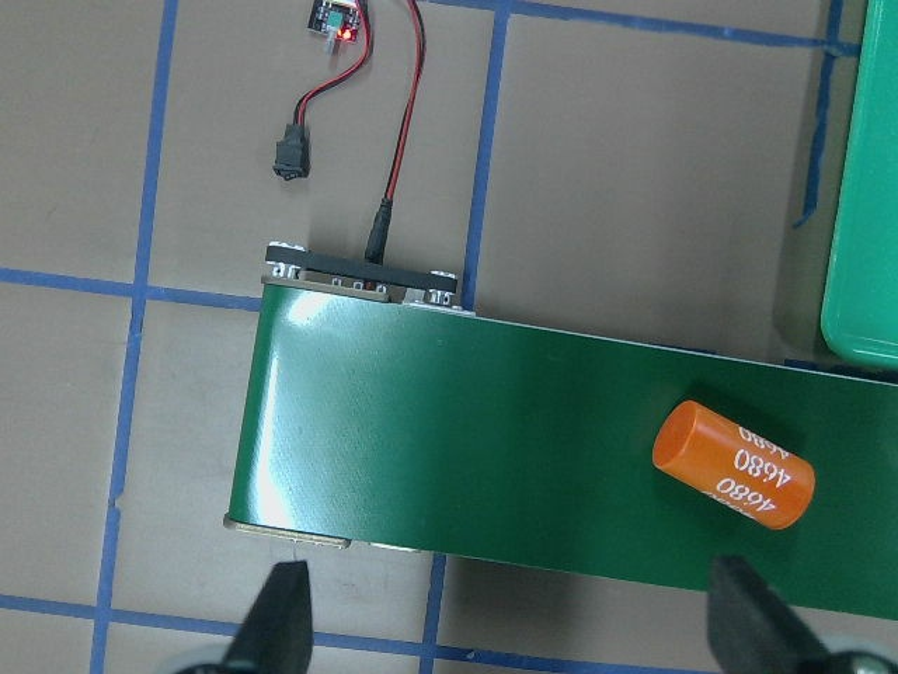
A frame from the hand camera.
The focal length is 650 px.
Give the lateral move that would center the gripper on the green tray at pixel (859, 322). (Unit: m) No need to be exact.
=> Something like 0.29m to the right.
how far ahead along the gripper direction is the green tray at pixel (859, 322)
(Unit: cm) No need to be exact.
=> That'd be 33cm.
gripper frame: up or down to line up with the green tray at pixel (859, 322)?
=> Shift up.
